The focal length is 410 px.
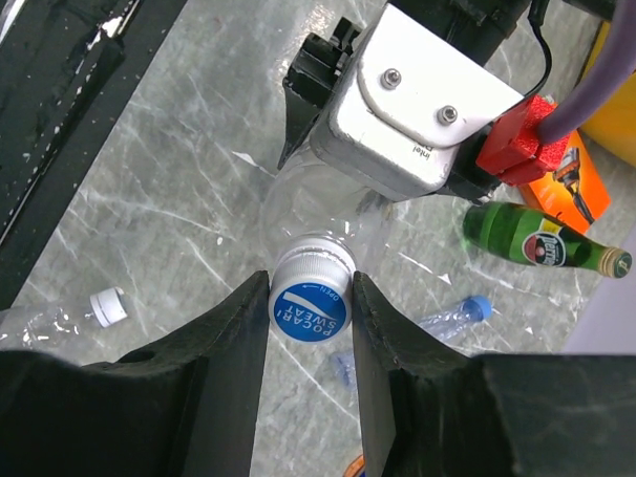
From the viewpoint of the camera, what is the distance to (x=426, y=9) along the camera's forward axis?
176 millimetres

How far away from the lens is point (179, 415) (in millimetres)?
61

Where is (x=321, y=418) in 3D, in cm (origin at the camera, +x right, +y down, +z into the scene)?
(0.5, 22.7, 52.2)

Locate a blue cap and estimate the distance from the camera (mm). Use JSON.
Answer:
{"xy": [310, 307], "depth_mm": 139}

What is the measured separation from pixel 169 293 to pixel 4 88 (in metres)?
0.22

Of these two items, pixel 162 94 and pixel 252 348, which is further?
pixel 162 94

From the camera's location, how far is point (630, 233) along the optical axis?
0.66m

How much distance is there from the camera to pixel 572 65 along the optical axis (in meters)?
0.53

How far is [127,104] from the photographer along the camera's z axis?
365 mm

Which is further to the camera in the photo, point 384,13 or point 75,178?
point 75,178

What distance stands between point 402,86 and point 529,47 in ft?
1.61

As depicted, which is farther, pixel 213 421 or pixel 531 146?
pixel 531 146

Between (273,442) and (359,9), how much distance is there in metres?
0.50

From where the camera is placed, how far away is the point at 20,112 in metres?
0.34

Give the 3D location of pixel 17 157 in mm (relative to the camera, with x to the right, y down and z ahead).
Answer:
(-251, -67, 344)

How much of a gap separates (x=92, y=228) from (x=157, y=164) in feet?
0.27

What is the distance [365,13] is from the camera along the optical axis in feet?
1.38

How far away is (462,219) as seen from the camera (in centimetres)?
52.7
